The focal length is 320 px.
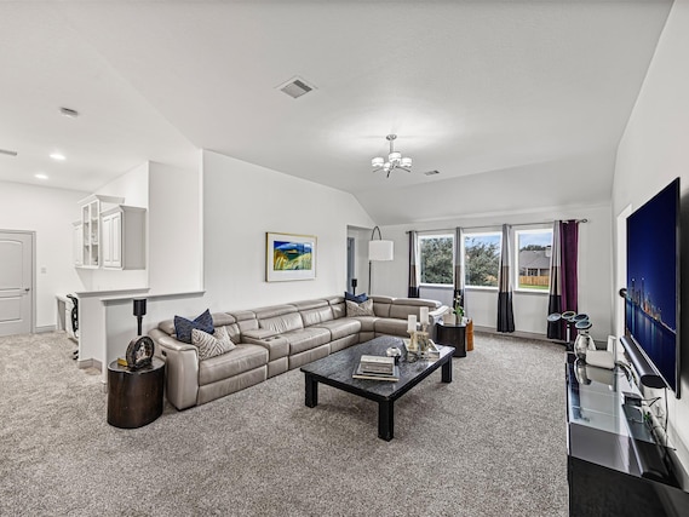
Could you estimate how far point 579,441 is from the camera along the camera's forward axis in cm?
162

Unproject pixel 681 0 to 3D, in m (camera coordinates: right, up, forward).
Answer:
(1.74, 1.34, 1.75)

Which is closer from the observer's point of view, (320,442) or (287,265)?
(320,442)

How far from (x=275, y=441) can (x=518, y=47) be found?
3361mm

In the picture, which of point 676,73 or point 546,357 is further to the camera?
point 546,357

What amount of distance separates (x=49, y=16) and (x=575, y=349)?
15.6 ft

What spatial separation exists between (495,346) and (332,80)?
487 centimetres

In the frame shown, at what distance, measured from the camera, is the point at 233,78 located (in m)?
2.64

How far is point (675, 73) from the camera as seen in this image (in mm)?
1819

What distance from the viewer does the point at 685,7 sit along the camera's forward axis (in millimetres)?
1669

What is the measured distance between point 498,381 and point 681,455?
243cm

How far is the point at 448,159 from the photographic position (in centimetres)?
456

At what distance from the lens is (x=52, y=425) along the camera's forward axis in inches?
103

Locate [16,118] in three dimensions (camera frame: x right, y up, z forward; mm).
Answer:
(-3480, 1488, 3209)

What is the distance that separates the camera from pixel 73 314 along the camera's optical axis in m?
4.86

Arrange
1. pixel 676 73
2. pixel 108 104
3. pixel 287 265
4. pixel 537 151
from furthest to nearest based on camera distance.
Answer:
pixel 287 265 → pixel 537 151 → pixel 108 104 → pixel 676 73

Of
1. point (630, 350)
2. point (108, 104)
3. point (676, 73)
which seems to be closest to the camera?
point (676, 73)

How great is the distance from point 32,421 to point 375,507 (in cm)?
301

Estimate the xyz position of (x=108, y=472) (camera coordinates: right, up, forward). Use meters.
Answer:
(-1.60, -1.44, 2.07)

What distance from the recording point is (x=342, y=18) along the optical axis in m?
2.00

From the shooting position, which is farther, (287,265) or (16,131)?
(287,265)

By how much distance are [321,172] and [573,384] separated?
428cm

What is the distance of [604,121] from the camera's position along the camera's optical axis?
338 cm
